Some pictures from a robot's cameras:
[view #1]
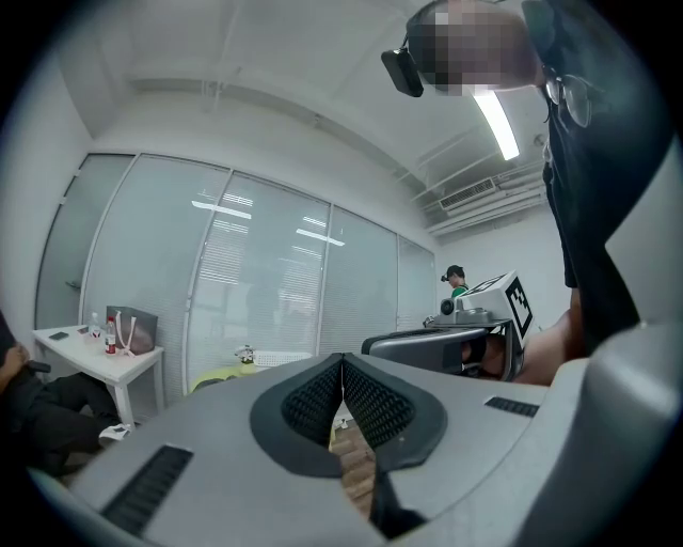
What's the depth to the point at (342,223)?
Roughly 5.8 ft.
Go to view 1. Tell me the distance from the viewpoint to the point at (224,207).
The camera is 3.8 ft from the point at (224,207).
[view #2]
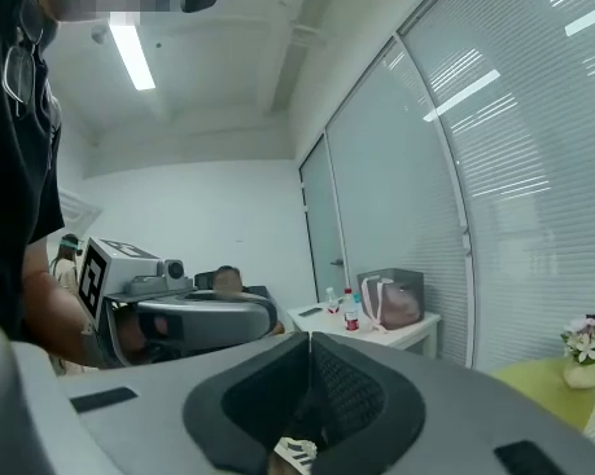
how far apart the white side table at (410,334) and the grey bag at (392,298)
Just about 0.6 ft.
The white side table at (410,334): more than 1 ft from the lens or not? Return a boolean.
True
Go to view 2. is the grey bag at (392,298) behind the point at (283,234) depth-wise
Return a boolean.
False
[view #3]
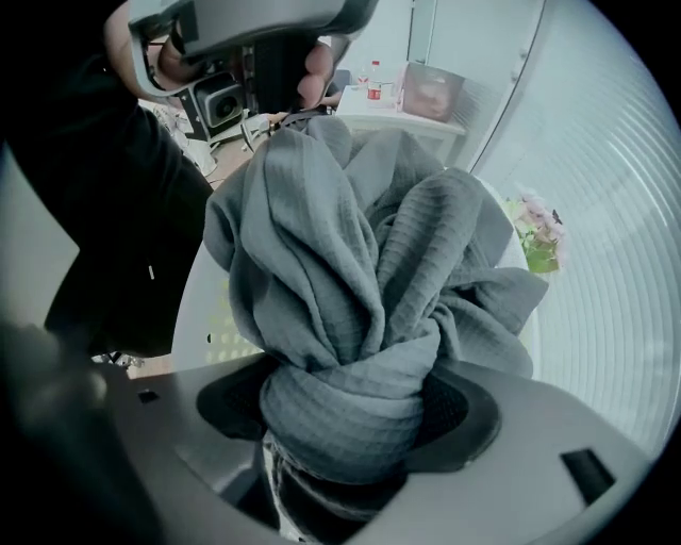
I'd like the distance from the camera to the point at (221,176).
That's 4.9 ft.
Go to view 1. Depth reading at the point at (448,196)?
Somewhere near 6.9 ft.
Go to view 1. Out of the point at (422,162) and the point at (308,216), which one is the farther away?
The point at (422,162), it's more distant.
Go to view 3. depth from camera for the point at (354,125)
That's 1.9 ft.
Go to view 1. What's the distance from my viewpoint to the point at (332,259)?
Around 5.4 ft.
